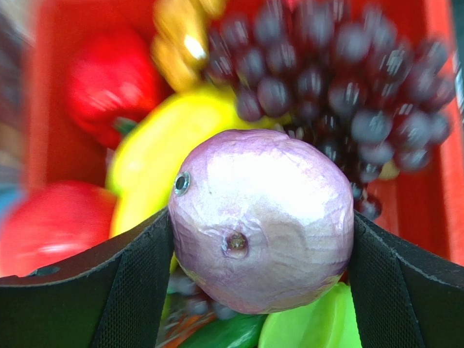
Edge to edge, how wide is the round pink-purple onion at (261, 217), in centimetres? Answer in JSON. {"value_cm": 7.5}
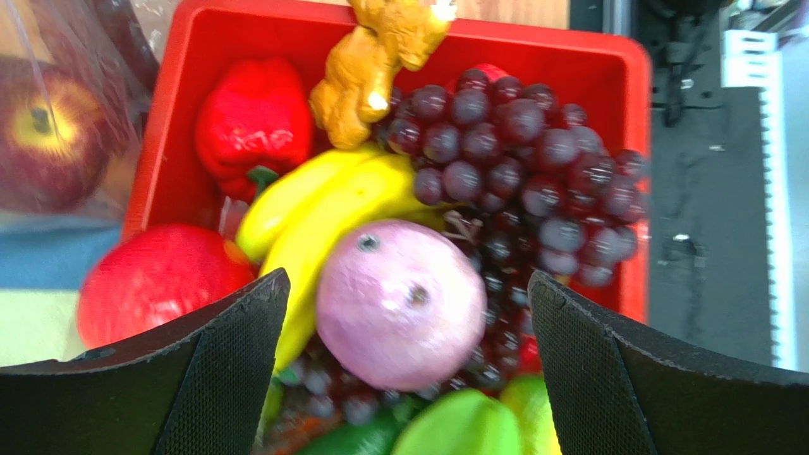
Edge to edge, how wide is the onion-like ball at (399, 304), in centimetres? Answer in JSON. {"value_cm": 7.8}
